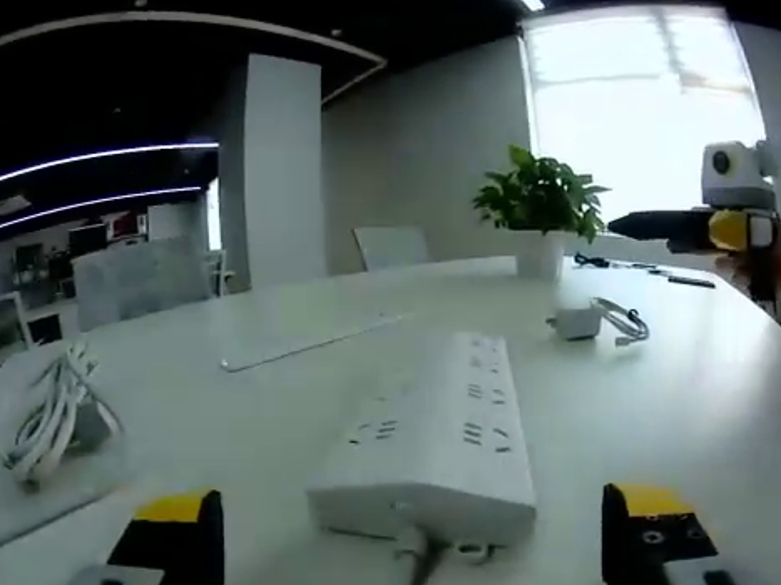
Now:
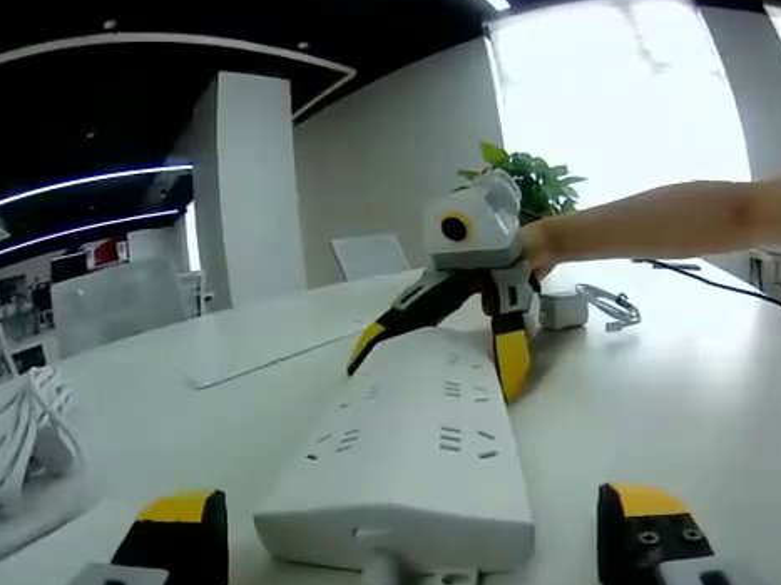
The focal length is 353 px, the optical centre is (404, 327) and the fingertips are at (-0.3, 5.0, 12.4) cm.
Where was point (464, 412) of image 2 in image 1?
[484, 411]
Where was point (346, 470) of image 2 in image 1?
[385, 454]
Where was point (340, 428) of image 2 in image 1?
[378, 419]
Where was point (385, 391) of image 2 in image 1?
[417, 388]
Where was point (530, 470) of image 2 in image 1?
[538, 465]
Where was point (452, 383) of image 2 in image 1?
[474, 385]
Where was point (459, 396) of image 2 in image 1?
[480, 398]
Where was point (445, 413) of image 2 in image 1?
[468, 411]
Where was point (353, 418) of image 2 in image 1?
[390, 411]
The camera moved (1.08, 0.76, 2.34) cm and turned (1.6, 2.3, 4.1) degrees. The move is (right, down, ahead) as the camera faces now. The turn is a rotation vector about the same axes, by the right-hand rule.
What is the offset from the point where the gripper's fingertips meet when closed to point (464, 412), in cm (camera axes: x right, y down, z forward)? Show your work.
In image 1: (484, 411)
Lens distortion: too large to triangulate
Depth ~ 14.5 cm
Right of the camera = (x - centre x) * depth / focal length = (464 - 404) * 14.5 / 353 = 2.5 cm
Down from the camera = (y - centre y) * depth / focal length = (412 - 327) * 14.5 / 353 = 3.5 cm
Offset = (right, down, depth) - fingertips = (2.5, 3.5, 14.5) - (-0.3, 5.0, 12.4) = (2.8, -1.5, 2.1) cm
Between the fingers? no
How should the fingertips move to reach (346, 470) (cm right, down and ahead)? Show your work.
In image 1: (385, 454)
Lens distortion: too large to triangulate
Depth ~ 10.6 cm
Right of the camera ~ -1.8 cm
Down from the camera ~ 4.6 cm
Offset = (right, down, depth) - fingertips = (-1.8, 4.6, 10.6) - (-0.3, 5.0, 12.4) = (-1.5, -0.4, -1.8) cm
Between the fingers? yes
